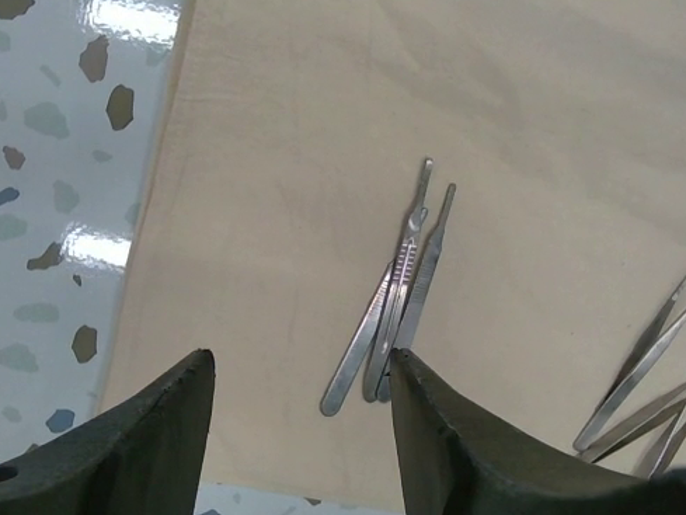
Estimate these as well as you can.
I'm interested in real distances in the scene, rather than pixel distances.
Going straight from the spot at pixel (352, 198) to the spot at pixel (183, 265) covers 91 millimetres.
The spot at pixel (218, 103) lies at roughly 255 millimetres from the camera.
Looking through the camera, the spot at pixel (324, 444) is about 309 millimetres away.
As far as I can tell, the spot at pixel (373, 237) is 284 millimetres from the camera.
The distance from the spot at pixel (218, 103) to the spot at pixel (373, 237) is 101 millimetres.
